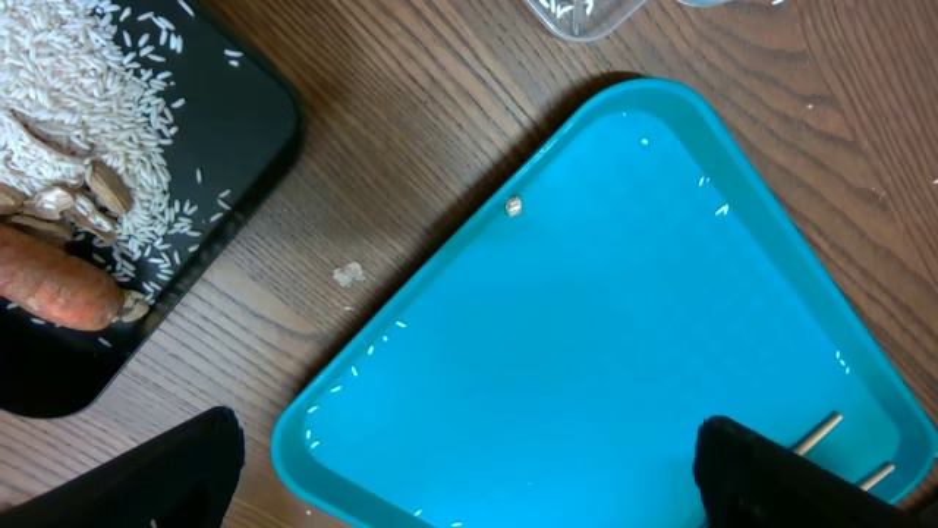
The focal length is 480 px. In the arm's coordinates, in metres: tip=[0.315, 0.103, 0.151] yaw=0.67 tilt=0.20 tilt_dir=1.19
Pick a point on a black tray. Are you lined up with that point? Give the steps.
Black tray: pixel (236, 140)
Going straight down, the gripper lands at: (415, 223)
Offset right in the image ~ -0.079 m
Offset up in the image ~ 0.042 m
Image right, in the arm's axes = (cos(yaw), sin(yaw)) = (cos(0.67), sin(0.67)) = (0.784, 0.621)
Image up, in the arm's axes = (-sin(yaw), cos(yaw)) = (-0.621, 0.784)
Move = offset right * image right + offset up * image up = -0.079 * (0.784, 0.621) + 0.042 * (-0.621, 0.784) = (-0.088, -0.016) m
New position = tip + move = (0.315, 0.103) + (-0.088, -0.016) = (0.227, 0.087) m
Distance to move = sqrt((-0.088)**2 + (-0.016)**2) = 0.089 m
Lined up (within 0.02 m)? 0.089 >= 0.02, so no
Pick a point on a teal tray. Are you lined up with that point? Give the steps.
Teal tray: pixel (617, 314)
Going straight down, the gripper lands at: (415, 223)
Offset right in the image ~ 0.116 m
Offset up in the image ~ -0.058 m
Image right, in the arm's axes = (cos(yaw), sin(yaw)) = (cos(0.67), sin(0.67)) = (0.784, 0.621)
Image up, in the arm's axes = (-sin(yaw), cos(yaw)) = (-0.621, 0.784)
Move = offset right * image right + offset up * image up = 0.116 * (0.784, 0.621) + (-0.058) * (-0.621, 0.784) = (0.127, 0.027) m
New position = tip + move = (0.315, 0.103) + (0.127, 0.027) = (0.442, 0.130) m
Distance to move = sqrt(0.127**2 + 0.027**2) = 0.130 m
Lined up (within 0.02 m)? 0.130 >= 0.02, so no
